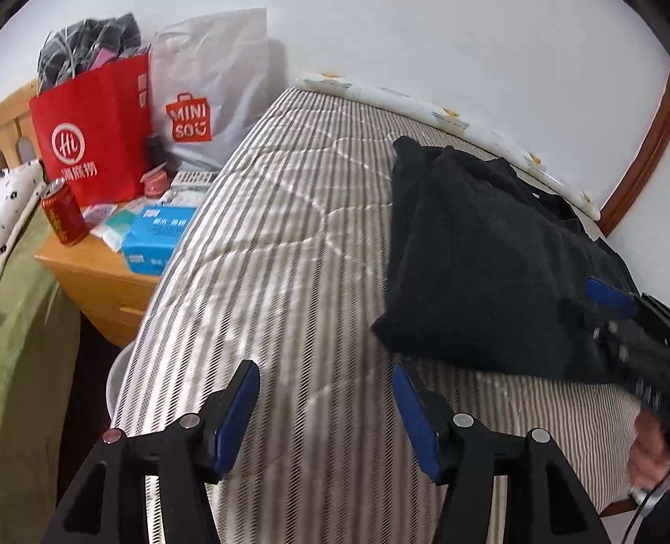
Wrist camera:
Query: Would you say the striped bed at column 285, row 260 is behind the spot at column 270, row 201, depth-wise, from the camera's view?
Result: No
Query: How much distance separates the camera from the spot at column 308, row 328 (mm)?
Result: 157 mm
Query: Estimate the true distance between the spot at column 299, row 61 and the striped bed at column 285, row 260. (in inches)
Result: 18.9 in
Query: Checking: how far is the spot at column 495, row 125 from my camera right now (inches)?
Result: 19.4 in
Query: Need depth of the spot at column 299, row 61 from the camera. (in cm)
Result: 43.4 cm
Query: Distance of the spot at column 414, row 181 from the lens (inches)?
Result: 10.1 in
